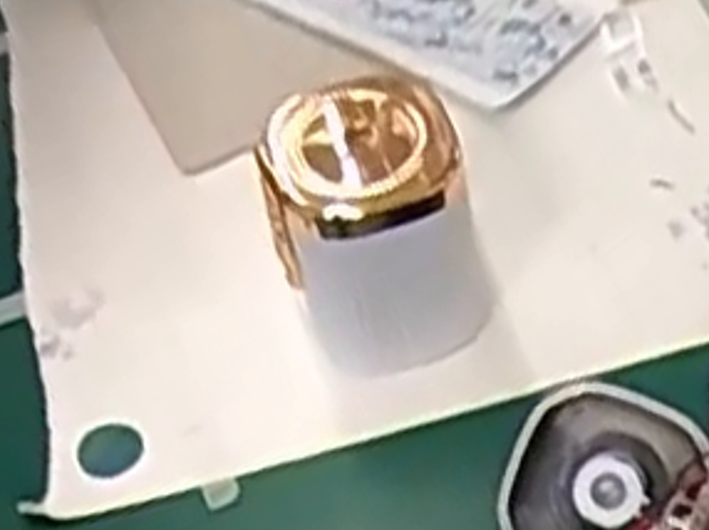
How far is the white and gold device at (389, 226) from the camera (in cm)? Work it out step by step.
Edges: (342, 82), (404, 370)
Physical size ≈ 8.9 cm
Size in pixels = √((404 − 342)² + (370 − 82)²) = 295 px
Focal length ≈ 1660 px
Distance from the camera = focal length × physical size ÷ size in pixels = 1660 × 8.9 ÷ 295 = 50.1 cm
